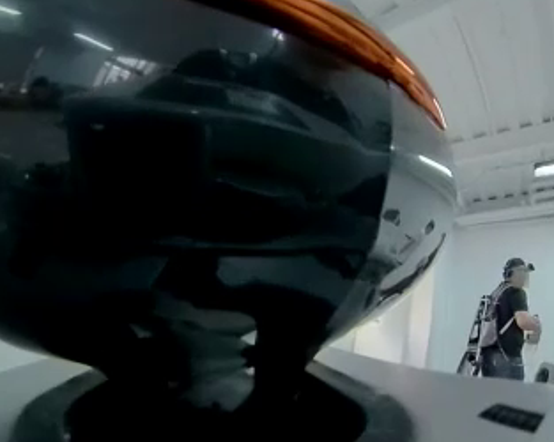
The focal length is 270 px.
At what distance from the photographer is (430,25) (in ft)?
4.745

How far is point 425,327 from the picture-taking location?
2.385m

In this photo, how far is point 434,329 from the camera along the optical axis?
254.6 centimetres

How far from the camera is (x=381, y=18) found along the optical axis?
1440 mm
